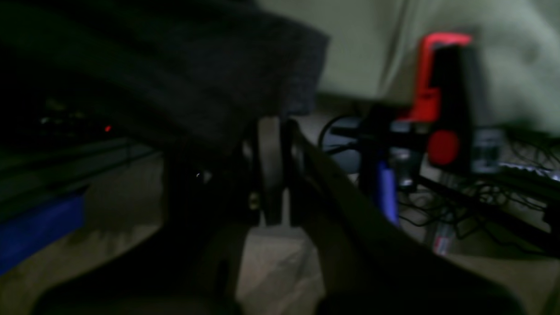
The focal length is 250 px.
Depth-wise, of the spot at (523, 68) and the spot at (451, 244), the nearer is the spot at (523, 68).
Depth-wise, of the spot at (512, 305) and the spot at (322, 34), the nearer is the spot at (512, 305).
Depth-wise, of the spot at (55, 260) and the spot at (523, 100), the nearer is the spot at (523, 100).
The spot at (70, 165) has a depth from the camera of 326 mm.
